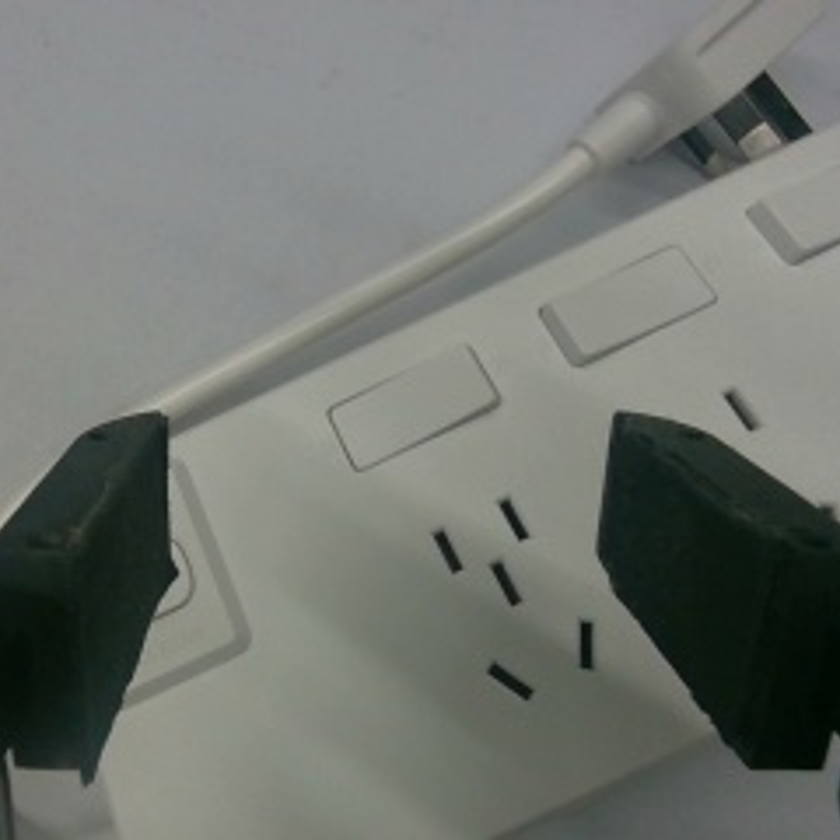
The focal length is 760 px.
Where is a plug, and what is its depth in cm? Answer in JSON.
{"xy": [712, 57], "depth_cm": 14.6}
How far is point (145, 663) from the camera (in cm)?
13.4
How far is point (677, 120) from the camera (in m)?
0.156
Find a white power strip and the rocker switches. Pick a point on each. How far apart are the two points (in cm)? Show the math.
White power strip: pixel (677, 379), depth ≈ 13.6 cm
Rocker switches: pixel (631, 306), depth ≈ 14.0 cm
Difference in the image plane ≈ 1.5 cm
Depth difference = 14.0 - 13.6 = 0.4 cm
Total distance = sqrt(difference in the image plane^2 + depth difference^2) = sqrt(1.5^2 + 0.4^2) = 1.6 cm
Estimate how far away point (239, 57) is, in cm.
21.0
